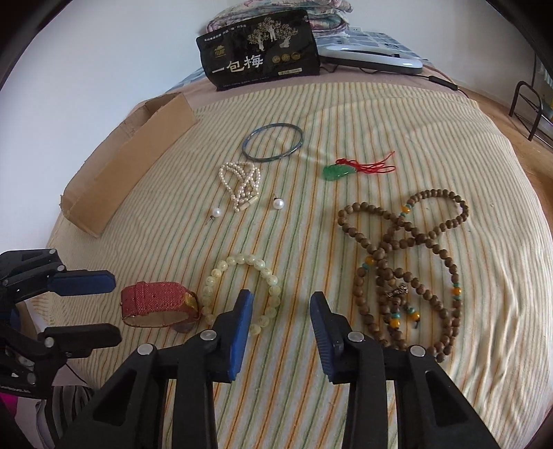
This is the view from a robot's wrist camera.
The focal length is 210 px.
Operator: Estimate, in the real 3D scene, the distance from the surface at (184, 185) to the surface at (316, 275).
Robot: ~6.9 in.
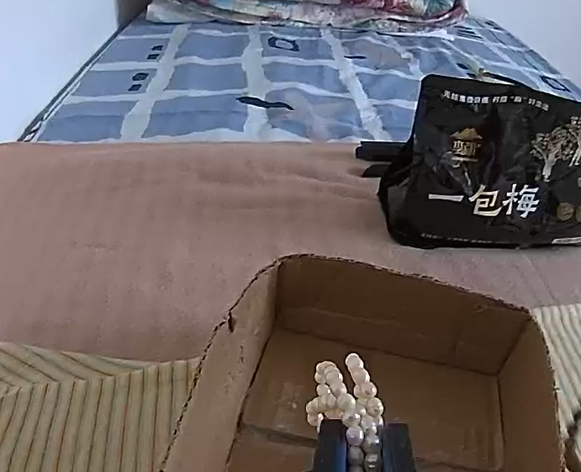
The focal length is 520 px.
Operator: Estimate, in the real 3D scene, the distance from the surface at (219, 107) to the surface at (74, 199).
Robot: ~10.7 in.
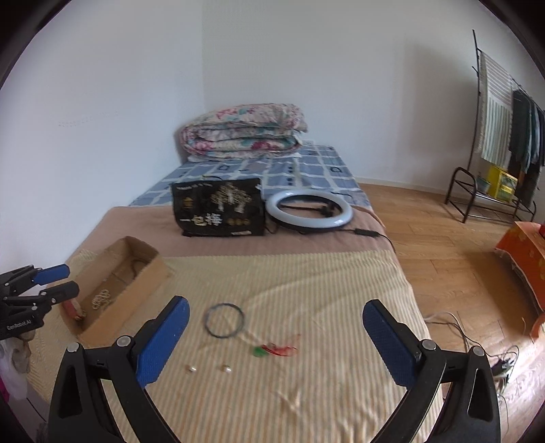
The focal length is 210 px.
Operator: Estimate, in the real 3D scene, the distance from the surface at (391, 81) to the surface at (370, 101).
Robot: ~11.0 in.
